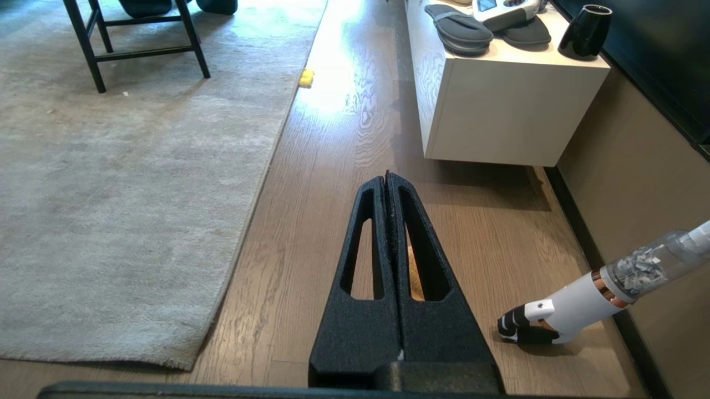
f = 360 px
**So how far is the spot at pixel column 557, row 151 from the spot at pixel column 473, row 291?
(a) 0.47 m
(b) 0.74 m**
a

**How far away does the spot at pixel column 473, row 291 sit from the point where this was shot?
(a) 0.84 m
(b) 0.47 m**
a

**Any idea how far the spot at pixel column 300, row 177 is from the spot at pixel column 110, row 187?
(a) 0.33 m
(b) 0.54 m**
b

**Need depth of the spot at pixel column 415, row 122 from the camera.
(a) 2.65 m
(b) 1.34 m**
b

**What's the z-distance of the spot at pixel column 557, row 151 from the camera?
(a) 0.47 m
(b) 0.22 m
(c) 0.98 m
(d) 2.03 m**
c

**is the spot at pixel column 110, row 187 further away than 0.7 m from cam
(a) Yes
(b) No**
a

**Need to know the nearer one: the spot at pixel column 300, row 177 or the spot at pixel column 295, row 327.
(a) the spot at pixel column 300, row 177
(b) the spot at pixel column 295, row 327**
b

